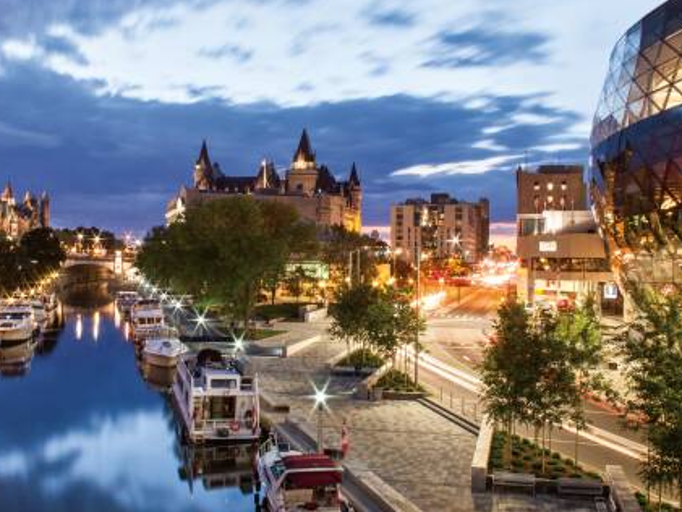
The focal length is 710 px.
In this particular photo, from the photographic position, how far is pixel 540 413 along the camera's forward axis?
2439 centimetres

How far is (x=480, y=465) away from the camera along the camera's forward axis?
2250 cm

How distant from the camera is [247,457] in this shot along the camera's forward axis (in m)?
31.5

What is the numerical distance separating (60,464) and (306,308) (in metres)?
48.2

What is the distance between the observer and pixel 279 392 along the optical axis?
123ft

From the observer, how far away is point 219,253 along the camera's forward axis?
66.5 meters

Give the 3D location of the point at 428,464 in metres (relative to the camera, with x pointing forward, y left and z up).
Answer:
(24.82, -3.04, -7.23)

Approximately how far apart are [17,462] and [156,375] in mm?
21082

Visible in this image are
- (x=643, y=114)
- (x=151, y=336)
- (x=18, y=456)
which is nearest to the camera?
(x=18, y=456)

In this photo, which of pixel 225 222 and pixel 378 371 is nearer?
pixel 378 371

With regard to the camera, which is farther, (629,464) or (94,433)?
(94,433)

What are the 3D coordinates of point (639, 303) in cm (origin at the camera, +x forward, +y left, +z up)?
(2354, -982, -157)

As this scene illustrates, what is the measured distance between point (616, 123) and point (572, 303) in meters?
12.2

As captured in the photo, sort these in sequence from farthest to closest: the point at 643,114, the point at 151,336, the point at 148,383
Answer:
the point at 151,336 > the point at 148,383 > the point at 643,114

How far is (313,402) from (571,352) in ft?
48.4

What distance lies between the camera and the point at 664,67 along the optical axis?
134ft

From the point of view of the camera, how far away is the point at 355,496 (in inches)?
880

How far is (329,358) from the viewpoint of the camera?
4923cm

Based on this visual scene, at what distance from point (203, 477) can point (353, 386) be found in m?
12.0

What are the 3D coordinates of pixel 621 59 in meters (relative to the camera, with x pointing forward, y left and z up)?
(48.83, -19.22, 13.51)

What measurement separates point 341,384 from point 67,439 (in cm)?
1453

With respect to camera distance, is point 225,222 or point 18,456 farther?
point 225,222

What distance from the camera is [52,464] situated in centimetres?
3179
